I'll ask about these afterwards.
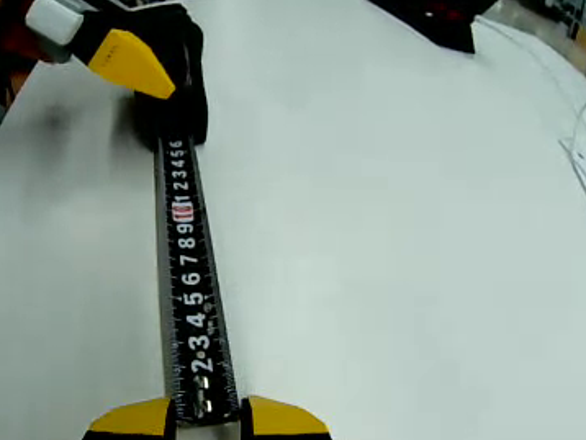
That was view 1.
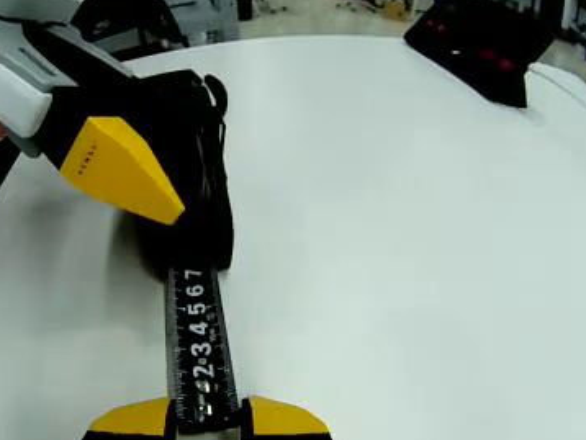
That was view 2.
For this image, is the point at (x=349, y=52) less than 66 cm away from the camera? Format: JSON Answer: {"answer": true}
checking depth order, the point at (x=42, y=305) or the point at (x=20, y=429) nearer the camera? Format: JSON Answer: {"answer": "point at (x=20, y=429)"}
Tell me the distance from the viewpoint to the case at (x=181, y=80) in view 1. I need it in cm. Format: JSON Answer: {"answer_cm": 19.3}
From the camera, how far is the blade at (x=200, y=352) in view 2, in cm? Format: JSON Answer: {"answer_cm": 12.0}
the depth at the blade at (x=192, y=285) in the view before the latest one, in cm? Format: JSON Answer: {"answer_cm": 13.7}
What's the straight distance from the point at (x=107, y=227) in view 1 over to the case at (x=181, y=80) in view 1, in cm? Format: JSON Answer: {"answer_cm": 10.0}
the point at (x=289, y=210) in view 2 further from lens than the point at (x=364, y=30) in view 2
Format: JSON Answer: {"answer": false}
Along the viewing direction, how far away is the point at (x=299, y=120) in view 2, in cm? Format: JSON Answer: {"answer_cm": 26.8}
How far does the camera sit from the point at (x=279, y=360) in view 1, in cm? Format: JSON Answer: {"answer_cm": 14.2}
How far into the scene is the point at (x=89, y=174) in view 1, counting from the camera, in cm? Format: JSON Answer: {"answer_cm": 18.9}
